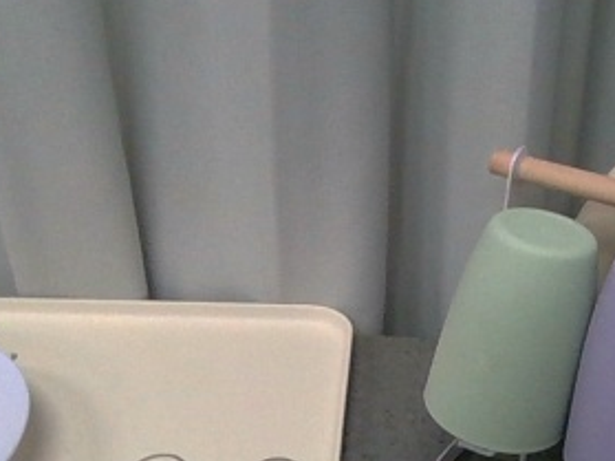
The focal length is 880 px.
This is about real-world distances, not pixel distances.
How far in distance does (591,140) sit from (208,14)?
10.75 inches

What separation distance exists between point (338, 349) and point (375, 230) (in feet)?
0.289

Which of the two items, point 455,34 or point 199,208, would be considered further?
point 199,208

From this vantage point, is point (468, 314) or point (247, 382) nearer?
point (468, 314)

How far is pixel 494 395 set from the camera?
0.419 m

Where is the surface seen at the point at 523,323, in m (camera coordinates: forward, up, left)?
(0.405, -0.043, -0.101)

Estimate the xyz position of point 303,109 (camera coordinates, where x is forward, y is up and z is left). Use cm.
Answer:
(57.9, 7.7, 0.2)

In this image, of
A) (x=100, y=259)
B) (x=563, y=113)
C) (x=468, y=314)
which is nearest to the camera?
(x=468, y=314)

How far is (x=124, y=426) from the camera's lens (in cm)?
54.4

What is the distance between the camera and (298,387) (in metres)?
0.573

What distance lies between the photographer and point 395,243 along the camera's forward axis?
2.109 ft

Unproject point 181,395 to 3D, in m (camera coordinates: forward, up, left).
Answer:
(0.571, -0.108, 0.082)

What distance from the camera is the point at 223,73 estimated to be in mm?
574

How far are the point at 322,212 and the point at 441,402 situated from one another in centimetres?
21.1

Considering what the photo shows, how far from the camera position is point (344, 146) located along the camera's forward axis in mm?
594

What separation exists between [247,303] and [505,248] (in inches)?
11.29

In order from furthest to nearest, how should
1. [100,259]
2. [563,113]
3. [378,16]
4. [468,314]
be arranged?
[100,259], [563,113], [378,16], [468,314]

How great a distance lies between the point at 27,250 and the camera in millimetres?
642

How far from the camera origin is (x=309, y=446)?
51.9 cm

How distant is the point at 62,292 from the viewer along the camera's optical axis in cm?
65.9

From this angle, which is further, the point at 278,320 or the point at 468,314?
the point at 278,320

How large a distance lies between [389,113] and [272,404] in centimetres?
20.7

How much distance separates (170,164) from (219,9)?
11.6cm
